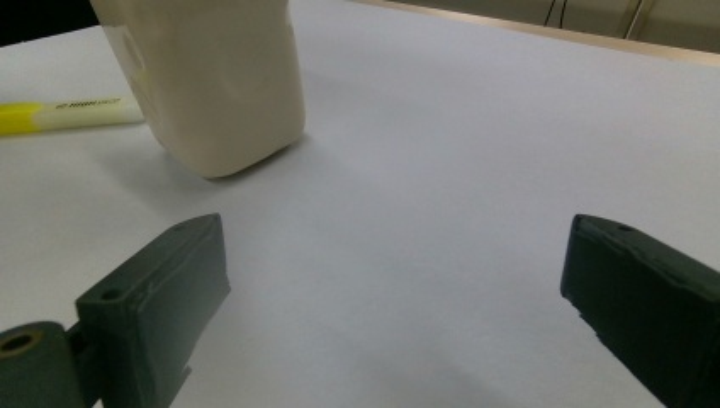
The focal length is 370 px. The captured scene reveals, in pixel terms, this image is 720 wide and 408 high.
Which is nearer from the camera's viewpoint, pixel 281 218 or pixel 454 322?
pixel 454 322

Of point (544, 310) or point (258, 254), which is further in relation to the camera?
point (258, 254)

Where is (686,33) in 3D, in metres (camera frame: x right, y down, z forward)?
(0.974, -0.507, 1.094)

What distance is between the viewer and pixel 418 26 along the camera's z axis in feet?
1.344

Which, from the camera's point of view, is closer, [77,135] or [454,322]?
[454,322]

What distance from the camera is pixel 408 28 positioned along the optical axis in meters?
0.408

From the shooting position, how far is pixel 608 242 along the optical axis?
0.224 feet

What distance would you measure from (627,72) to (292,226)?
30.3cm

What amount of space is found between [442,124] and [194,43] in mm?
160

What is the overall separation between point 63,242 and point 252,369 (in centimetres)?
13.0

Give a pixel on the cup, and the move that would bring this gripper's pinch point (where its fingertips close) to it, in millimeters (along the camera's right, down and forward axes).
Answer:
[208, 77], offset (-81, -67, 63)

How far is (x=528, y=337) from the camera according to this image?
138 mm

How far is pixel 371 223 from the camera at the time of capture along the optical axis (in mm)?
187

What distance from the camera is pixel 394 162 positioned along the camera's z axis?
224mm

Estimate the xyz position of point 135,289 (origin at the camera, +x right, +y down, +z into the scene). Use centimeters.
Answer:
(-3.8, 1.5, 6.2)

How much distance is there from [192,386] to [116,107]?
0.224 metres

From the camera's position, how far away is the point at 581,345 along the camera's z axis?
13.5cm

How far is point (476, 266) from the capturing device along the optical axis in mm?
164
